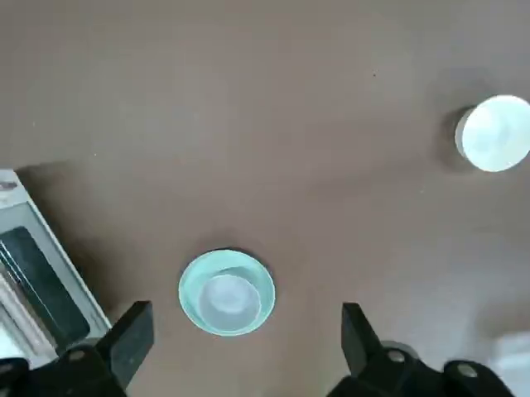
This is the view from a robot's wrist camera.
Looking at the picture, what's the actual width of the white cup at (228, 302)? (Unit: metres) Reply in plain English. The real width of the white cup at (228, 302) is roughly 0.123 m.
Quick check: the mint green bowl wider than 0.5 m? no
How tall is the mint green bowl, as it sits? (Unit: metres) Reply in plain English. As it sits, the mint green bowl is 0.016 m tall.
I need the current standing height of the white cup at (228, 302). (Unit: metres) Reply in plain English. The white cup at (228, 302) rises 0.019 m from the table.
